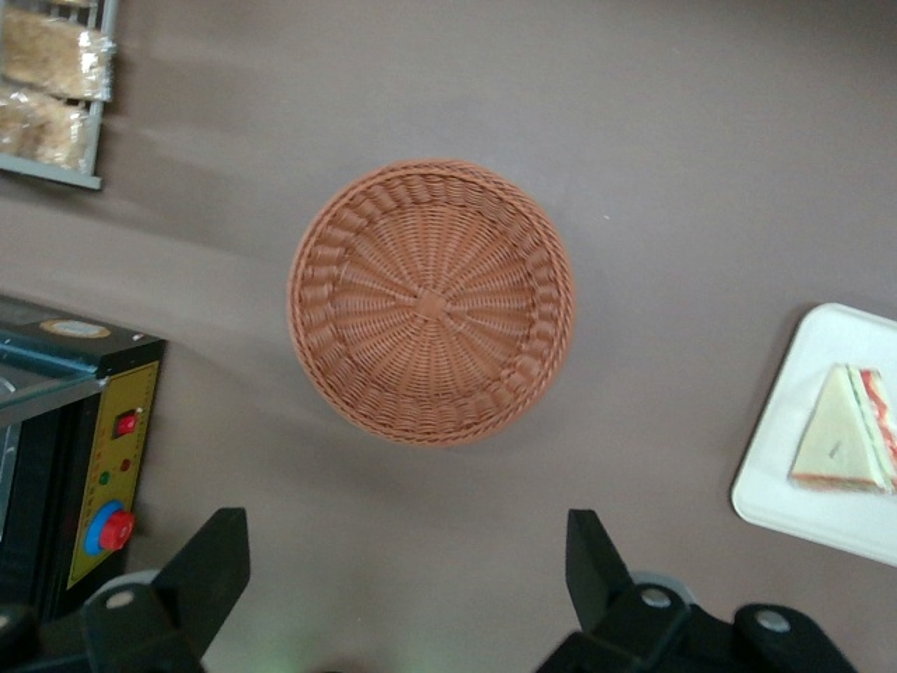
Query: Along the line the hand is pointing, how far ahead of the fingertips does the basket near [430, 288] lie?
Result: 0.443 metres
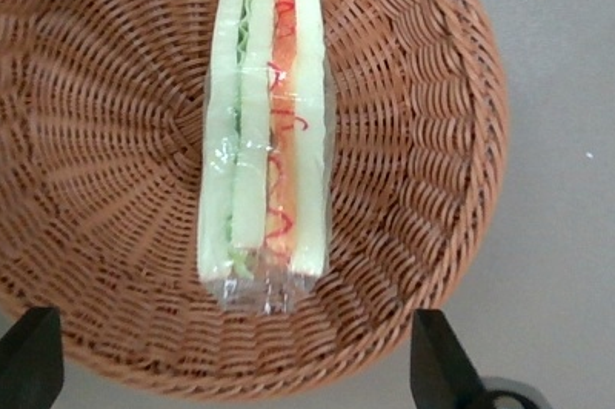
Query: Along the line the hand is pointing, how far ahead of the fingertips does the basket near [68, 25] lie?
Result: 0.175 metres
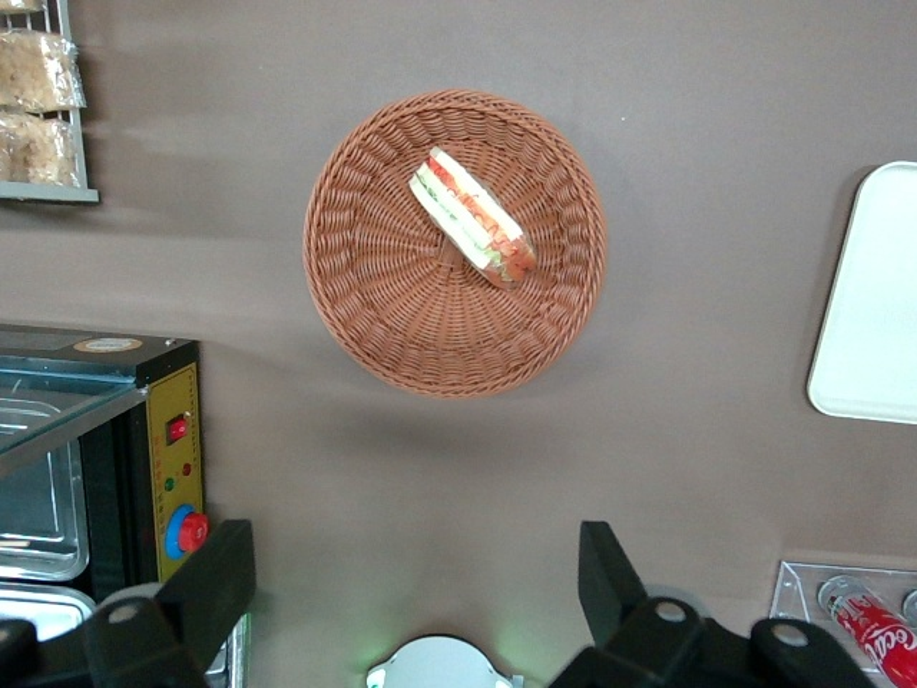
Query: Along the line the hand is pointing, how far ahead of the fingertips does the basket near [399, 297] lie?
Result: 0.441 metres
